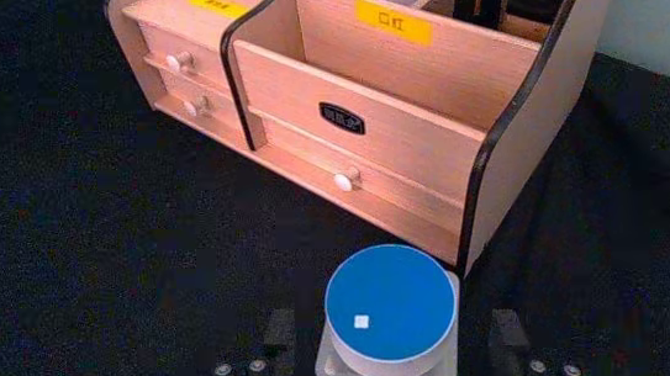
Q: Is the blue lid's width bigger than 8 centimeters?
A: nope
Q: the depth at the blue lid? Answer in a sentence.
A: The range from the camera to the blue lid is 19.8 centimeters.
